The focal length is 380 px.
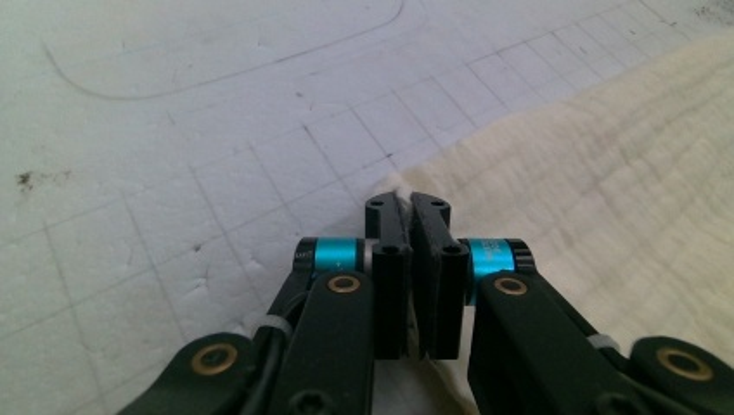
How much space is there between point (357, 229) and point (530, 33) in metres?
0.142

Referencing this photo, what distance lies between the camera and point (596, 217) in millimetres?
135

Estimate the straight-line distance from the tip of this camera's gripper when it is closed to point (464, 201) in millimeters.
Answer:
29

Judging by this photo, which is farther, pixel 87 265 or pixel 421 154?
pixel 421 154

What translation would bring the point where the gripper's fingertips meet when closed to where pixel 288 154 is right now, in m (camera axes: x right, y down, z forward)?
(-0.036, -0.025, 0.010)

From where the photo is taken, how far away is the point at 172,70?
132 mm

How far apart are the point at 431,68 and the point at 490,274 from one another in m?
0.109

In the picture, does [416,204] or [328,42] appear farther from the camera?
[328,42]

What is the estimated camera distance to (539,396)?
0.163 ft

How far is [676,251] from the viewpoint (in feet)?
0.440

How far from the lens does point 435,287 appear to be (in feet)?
0.252

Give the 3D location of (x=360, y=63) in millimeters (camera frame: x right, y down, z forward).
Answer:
(-2, -58, 150)

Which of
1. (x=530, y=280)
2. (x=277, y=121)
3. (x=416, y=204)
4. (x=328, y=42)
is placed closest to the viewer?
(x=530, y=280)

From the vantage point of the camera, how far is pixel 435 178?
129mm

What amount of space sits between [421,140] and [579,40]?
0.115m

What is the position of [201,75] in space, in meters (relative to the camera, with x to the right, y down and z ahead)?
(-0.059, -0.047, 0.133)

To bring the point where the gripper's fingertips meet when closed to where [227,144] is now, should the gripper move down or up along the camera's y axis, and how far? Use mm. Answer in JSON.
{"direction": "up", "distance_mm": 28}

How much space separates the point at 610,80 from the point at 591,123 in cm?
3.5

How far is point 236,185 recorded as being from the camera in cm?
11.5

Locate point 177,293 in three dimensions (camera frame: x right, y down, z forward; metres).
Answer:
(-0.050, 0.022, 0.098)

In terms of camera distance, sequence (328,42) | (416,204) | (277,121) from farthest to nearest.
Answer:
(328,42), (277,121), (416,204)

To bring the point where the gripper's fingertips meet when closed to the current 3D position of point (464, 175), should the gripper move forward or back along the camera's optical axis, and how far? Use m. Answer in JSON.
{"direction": "forward", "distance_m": 0.019}

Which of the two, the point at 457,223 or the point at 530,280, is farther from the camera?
the point at 457,223

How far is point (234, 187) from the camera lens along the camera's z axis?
0.377 ft

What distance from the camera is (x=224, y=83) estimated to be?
133mm

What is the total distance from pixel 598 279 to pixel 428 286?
77mm

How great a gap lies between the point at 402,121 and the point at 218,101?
65 mm
